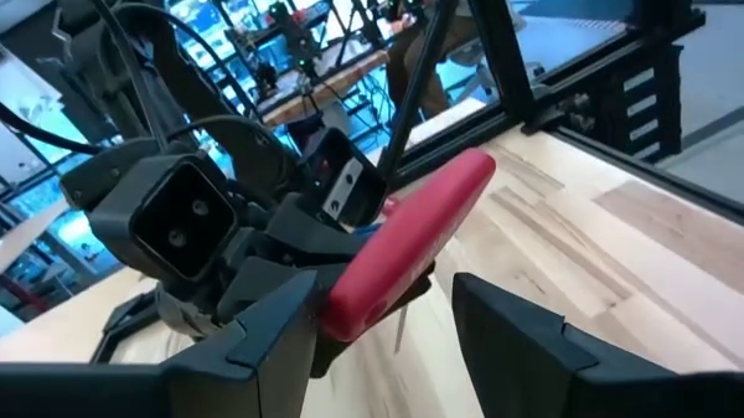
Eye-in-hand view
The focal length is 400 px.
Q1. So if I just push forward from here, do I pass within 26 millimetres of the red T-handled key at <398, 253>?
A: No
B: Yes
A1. B

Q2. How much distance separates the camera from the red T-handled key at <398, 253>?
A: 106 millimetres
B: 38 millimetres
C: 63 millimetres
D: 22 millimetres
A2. A

